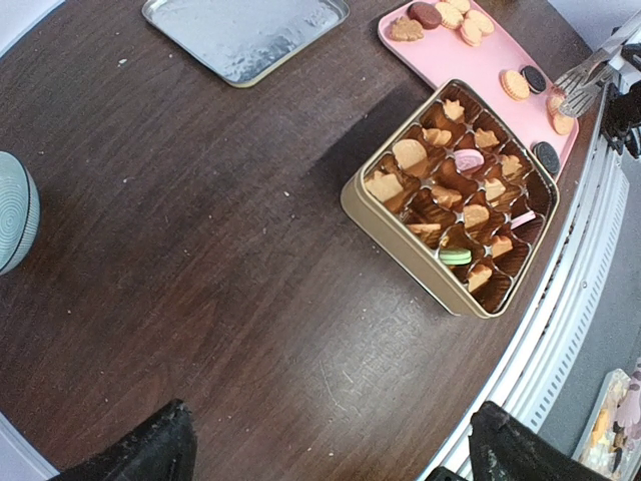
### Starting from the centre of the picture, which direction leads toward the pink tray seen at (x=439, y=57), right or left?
right

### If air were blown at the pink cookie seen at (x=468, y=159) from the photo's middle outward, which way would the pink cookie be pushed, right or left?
right

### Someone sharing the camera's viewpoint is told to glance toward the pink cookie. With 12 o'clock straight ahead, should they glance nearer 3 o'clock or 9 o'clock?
3 o'clock

